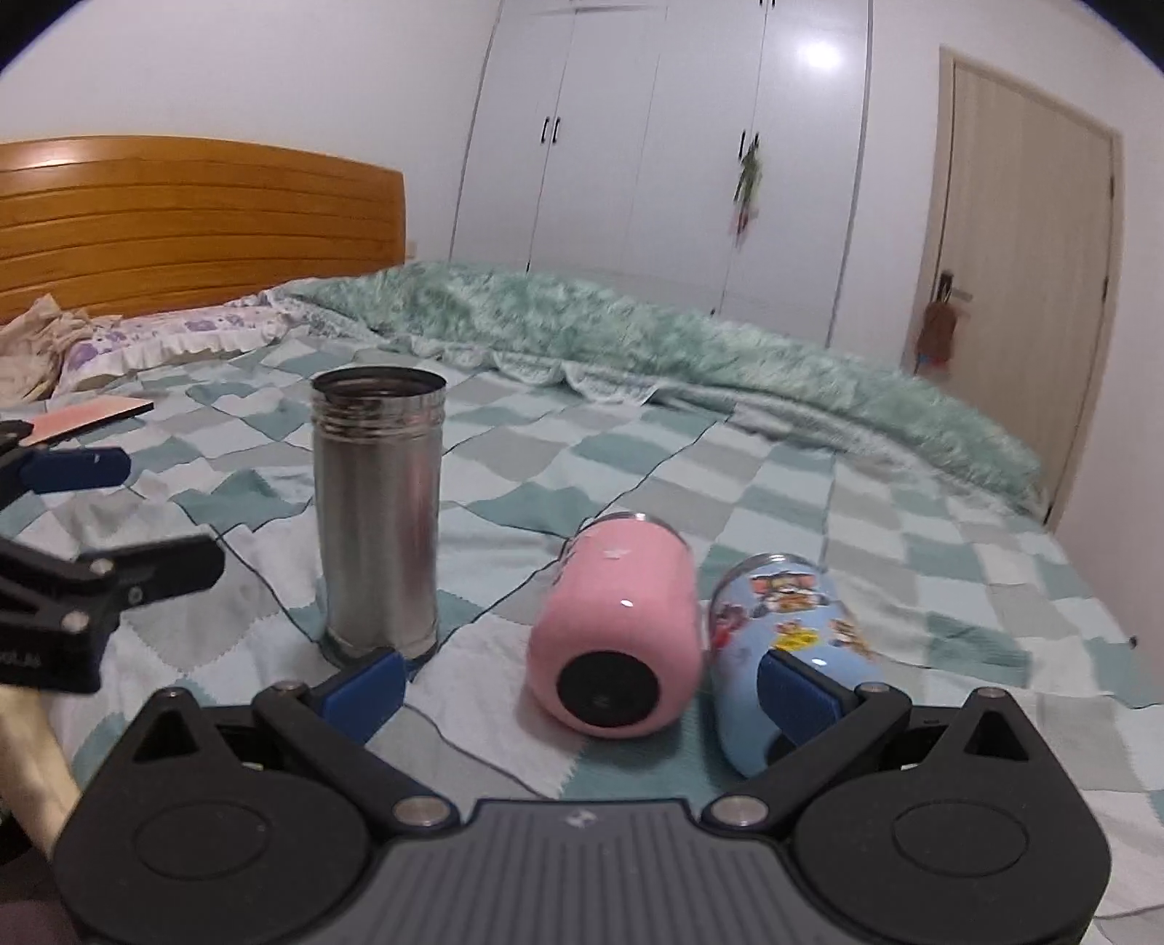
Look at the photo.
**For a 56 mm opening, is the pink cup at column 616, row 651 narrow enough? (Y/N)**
N

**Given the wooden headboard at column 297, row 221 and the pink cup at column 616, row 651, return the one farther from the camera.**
the wooden headboard

